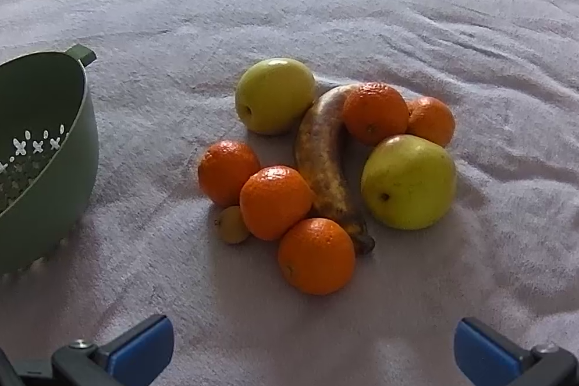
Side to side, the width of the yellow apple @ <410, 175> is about 62 mm.
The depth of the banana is 311 mm.
